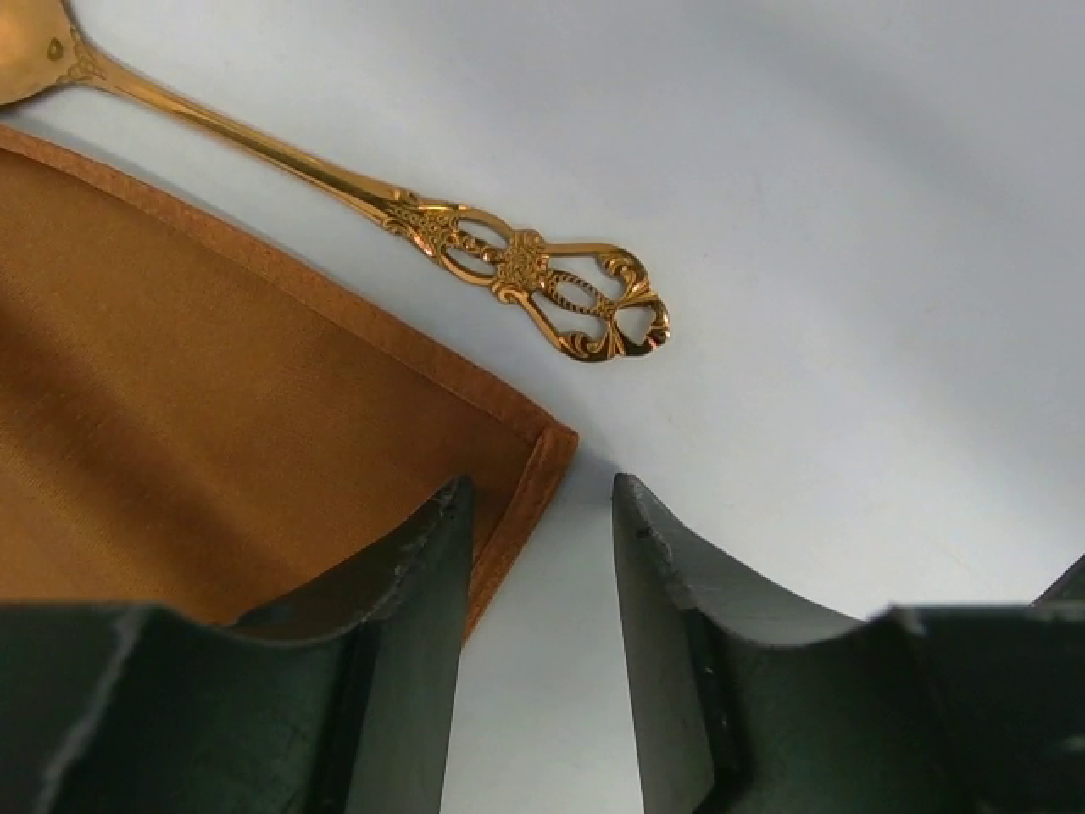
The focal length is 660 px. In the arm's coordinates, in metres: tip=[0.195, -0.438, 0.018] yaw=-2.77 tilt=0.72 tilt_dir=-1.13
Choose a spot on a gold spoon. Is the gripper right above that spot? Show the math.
Gold spoon: pixel (46, 55)
Spot straight below the gripper: (541, 485)
Gap right in the picture: about -0.103 m
Gap up in the picture: about 0.094 m
Picture right, in the arm's axes = (cos(yaw), sin(yaw)) = (cos(-2.77), sin(-2.77)) = (-0.932, -0.363)
Picture up, in the arm's axes = (-sin(yaw), cos(yaw)) = (0.363, -0.932)
Move = gap right * picture right + gap up * picture up = -0.103 * (-0.932, -0.363) + 0.094 * (0.363, -0.932) = (0.130, -0.050) m
Goal = tip + move = (0.195, -0.438) + (0.130, -0.050) = (0.325, -0.488) m
Length of the move = sqrt(0.130^2 + (-0.050)^2) = 0.139 m
Lined up (within 0.02 m)? 0.139 >= 0.02, so no
